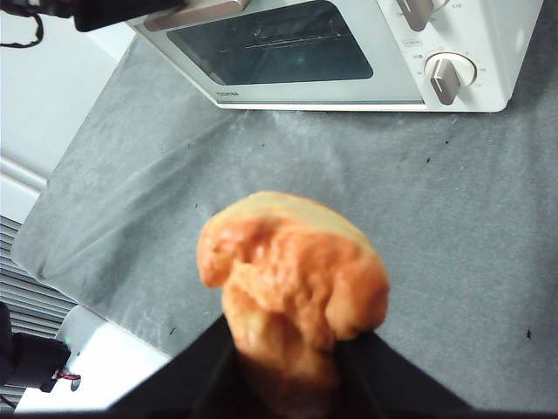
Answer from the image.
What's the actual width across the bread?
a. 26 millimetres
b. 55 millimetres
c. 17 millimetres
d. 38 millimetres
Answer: d. 38 millimetres
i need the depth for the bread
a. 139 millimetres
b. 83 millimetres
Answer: b. 83 millimetres
